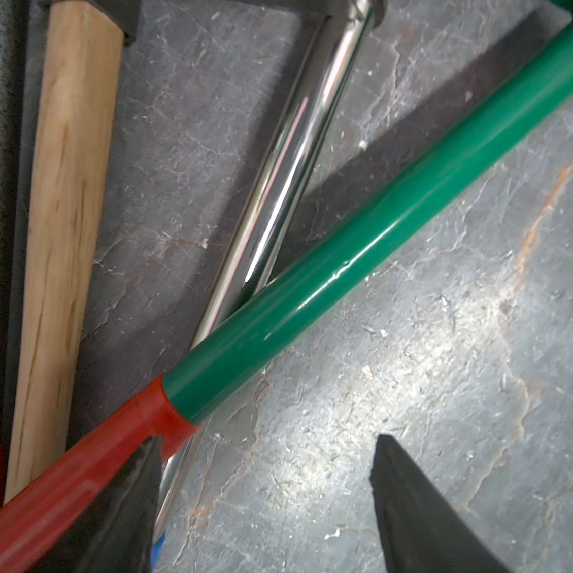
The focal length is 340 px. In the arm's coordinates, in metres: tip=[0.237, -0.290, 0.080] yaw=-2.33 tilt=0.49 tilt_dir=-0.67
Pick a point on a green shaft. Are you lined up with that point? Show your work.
Green shaft: at (245, 343)
Going straight down, the gripper lands at: (271, 385)
Offset right in the image ≈ -0.009 m
Offset up in the image ≈ 0.026 m
Image right, in the arm's axes = (cos(yaw), sin(yaw)) = (cos(-2.33), sin(-2.33)) = (-0.688, -0.725)
Image up, in the arm's axes = (-sin(yaw), cos(yaw)) = (0.725, -0.688)
Move = offset right · image right + offset up · image up = -0.009 · (-0.688, -0.725) + 0.026 · (0.725, -0.688) = (0.025, -0.011) m
New position = tip + move = (0.237, -0.290) + (0.025, -0.011) = (0.262, -0.301) m
Length of the move = √(0.025² + (-0.011)²) = 0.027 m
Lined up (within 0.02 m)? 0.027 ≥ 0.02, so no
